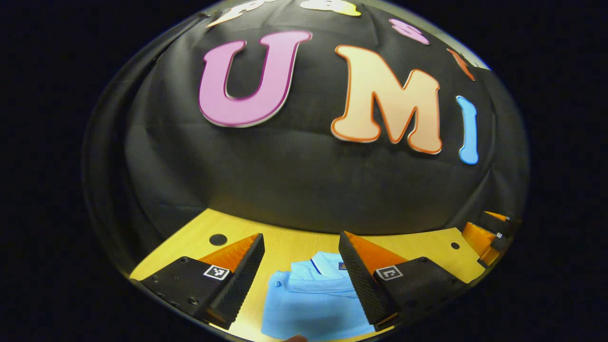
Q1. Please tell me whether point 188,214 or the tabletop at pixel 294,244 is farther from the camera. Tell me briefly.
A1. Point 188,214, by depth.

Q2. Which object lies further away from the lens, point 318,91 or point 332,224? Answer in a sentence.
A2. Point 332,224 is the farther one.

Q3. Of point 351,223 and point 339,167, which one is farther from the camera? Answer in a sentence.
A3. It's point 351,223.

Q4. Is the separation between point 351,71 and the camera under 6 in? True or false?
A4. False.

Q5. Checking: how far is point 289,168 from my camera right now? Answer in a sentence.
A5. I'd estimate 13.7 in.

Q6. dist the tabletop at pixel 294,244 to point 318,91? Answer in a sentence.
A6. That's roughly 16.8 in.

